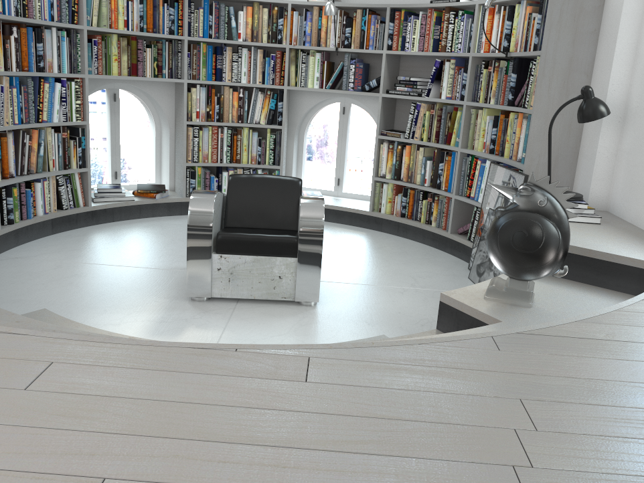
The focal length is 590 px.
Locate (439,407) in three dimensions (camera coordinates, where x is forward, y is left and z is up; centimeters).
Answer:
(137, -27, -38)

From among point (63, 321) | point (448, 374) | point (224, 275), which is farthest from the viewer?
point (224, 275)

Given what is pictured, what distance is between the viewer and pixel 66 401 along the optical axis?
1296mm

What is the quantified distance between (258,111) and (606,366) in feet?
15.0

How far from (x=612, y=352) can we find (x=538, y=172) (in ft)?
8.15

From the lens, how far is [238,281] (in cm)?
366

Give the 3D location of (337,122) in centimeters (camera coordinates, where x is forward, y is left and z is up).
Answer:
(2889, -77, 586)

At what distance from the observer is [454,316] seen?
8.39 ft

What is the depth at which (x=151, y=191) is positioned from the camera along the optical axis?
556 centimetres

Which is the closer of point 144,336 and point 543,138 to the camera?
point 144,336

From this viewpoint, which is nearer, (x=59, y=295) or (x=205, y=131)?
(x=59, y=295)

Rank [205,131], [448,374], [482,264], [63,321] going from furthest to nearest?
1. [205,131]
2. [482,264]
3. [63,321]
4. [448,374]

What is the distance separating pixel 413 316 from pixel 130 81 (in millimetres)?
3526

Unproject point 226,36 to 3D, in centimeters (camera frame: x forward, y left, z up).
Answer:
(546, 89, 191)

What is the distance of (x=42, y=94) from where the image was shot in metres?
4.52

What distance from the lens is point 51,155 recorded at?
15.5 feet

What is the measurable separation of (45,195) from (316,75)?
8.56 feet

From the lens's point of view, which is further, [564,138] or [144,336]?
[564,138]

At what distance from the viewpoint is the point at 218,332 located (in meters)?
3.29

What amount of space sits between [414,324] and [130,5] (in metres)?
3.62

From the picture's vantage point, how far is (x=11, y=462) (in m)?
1.09

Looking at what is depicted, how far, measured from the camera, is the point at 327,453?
1.18 meters

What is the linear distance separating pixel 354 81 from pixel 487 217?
6.43 feet
